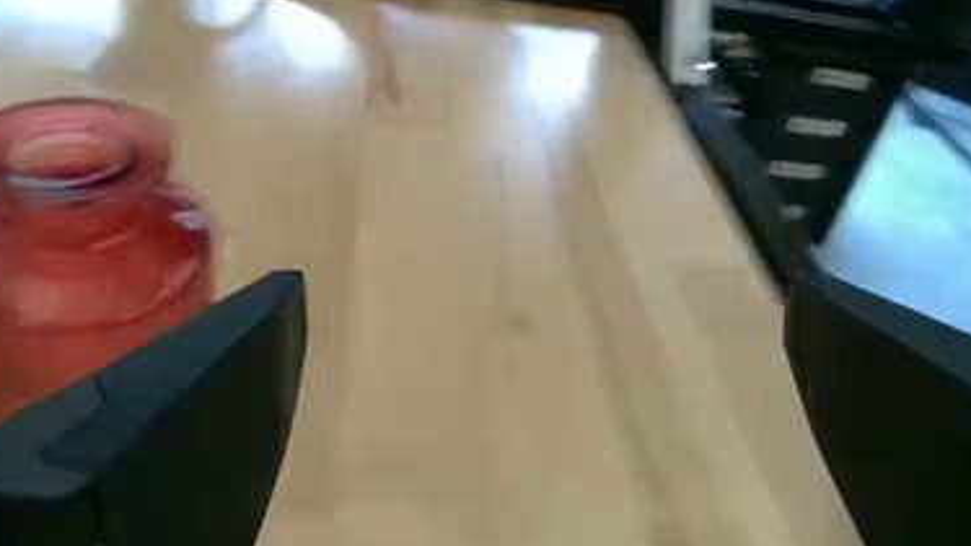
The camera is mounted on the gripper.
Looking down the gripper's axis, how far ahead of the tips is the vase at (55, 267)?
40 mm.
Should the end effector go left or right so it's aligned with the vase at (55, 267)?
Left.
